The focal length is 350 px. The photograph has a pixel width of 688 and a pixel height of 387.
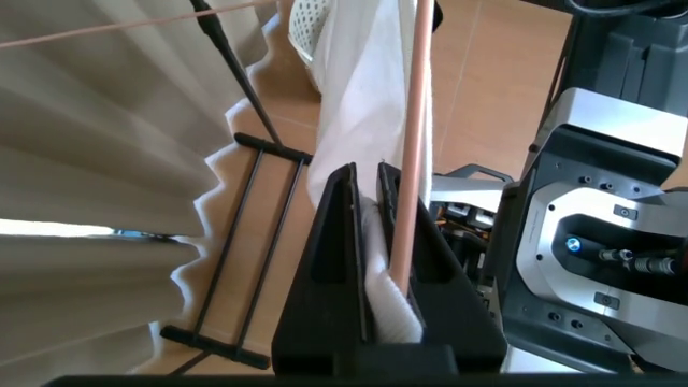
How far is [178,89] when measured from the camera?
0.948m

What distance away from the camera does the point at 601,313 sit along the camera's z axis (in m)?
0.393

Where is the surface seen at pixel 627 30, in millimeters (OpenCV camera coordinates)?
(358, -205, 438)

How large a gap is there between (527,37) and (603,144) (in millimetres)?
1273

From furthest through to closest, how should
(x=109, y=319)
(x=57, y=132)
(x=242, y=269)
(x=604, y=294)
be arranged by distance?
(x=242, y=269)
(x=109, y=319)
(x=57, y=132)
(x=604, y=294)

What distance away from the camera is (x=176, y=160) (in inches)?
41.44

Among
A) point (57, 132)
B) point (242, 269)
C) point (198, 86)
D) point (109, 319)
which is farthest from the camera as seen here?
point (242, 269)

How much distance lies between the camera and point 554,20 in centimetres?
145.6

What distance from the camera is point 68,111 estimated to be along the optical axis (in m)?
0.634

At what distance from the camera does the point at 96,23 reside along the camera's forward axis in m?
0.642

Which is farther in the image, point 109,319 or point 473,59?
point 473,59

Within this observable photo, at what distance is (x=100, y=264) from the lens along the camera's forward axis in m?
0.860

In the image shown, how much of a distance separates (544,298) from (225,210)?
1.201m

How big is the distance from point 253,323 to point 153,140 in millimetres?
742

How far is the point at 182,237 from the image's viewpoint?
50.28 inches

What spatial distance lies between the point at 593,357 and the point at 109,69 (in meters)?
0.964

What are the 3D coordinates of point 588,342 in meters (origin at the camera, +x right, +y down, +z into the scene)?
(0.286, 0.173, 0.403)

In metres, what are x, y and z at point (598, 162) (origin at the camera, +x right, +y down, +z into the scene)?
(0.320, -0.039, 0.435)

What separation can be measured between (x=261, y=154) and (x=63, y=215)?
2.595ft

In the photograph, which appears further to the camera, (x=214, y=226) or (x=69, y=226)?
(x=214, y=226)

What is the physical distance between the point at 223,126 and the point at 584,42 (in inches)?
45.21

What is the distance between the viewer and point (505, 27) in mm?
1469

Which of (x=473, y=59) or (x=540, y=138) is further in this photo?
(x=473, y=59)
